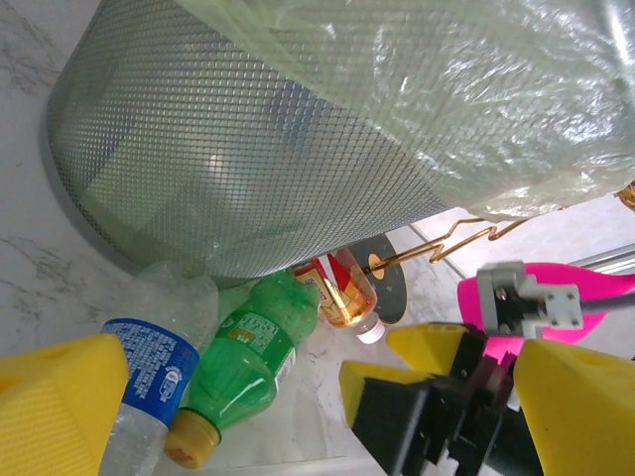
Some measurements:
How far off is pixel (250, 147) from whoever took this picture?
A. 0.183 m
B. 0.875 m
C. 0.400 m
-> A
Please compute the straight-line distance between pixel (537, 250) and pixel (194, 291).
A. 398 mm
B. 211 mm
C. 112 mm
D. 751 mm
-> D
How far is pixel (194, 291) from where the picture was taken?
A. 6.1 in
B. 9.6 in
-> B
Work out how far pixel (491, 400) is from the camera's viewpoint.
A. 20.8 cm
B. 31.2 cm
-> A
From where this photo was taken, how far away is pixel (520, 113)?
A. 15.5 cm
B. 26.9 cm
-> A
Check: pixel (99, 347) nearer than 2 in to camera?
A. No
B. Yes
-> A
